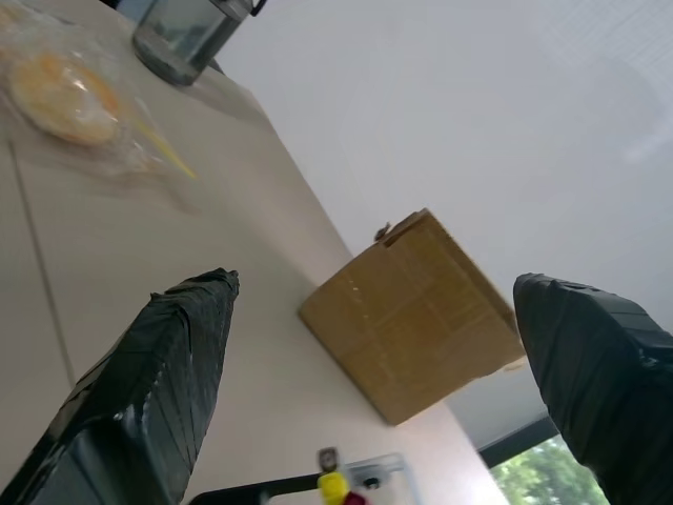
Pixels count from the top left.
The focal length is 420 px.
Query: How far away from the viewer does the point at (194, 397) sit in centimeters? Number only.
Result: 7.4
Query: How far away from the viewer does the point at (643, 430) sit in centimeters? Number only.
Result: 6.2
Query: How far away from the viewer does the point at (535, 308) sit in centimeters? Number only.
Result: 8.7
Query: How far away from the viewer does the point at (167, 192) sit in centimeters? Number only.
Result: 34.1
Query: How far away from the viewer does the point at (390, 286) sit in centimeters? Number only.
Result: 35.6
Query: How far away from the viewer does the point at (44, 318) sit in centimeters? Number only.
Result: 20.0
